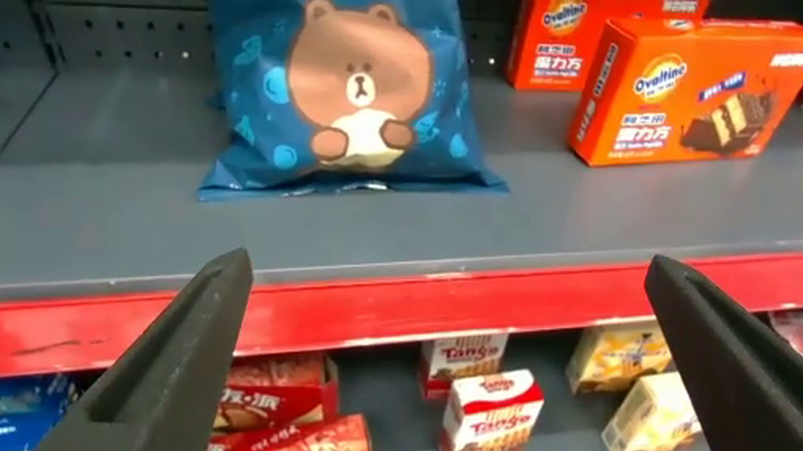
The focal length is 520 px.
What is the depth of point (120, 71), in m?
0.470
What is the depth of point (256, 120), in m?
0.323
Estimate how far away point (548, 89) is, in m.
0.544
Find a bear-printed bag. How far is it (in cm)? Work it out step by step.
Position in the image: (343, 70)
Edge pixels: (223, 100), (469, 100)
Size in pixels = 469 - 223 = 246 px
True size ≈ 16.1 cm
Distance = focal length × true size / size in pixels = 520 × 16.1 / 246 = 34.0 cm
